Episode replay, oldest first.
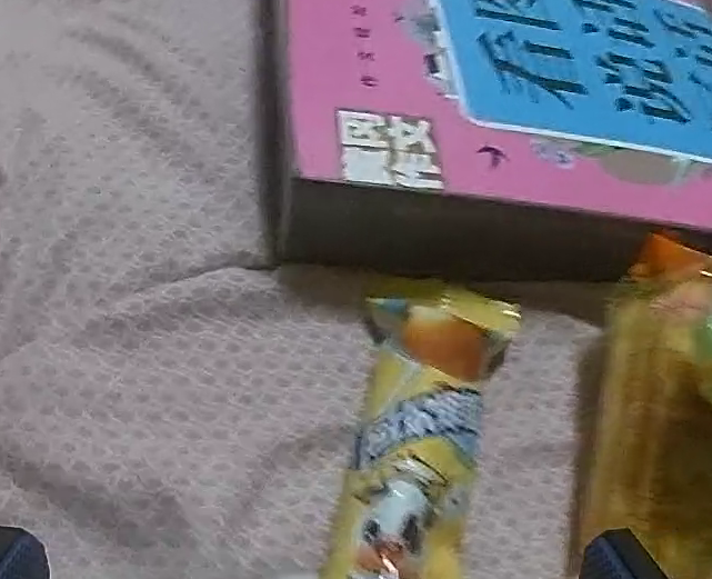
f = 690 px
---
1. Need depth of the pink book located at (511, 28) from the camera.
Approximately 0.252 m.
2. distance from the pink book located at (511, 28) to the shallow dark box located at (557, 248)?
Approximately 0.117 m.
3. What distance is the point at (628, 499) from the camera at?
Approximately 0.146 m.
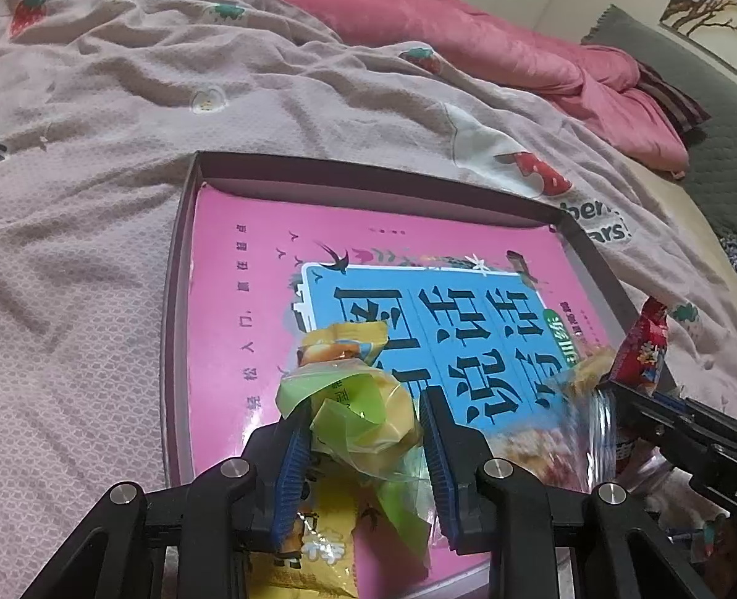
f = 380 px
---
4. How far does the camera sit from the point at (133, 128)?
Approximately 0.209 m.
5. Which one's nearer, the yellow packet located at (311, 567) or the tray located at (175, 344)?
The yellow packet.
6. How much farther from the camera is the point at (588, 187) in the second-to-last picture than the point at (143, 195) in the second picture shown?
0.036 m.
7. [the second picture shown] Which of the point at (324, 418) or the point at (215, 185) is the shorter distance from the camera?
The point at (324, 418).
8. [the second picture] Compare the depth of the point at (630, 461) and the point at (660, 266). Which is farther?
The point at (660, 266).
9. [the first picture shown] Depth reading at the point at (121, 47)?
Approximately 0.205 m.
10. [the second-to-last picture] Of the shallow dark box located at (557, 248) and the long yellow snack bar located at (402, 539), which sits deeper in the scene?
The shallow dark box.
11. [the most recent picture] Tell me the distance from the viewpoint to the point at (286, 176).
Approximately 0.213 m.
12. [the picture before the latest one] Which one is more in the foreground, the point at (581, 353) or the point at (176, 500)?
The point at (176, 500).
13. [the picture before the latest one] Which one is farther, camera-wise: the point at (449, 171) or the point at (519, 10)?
The point at (519, 10).
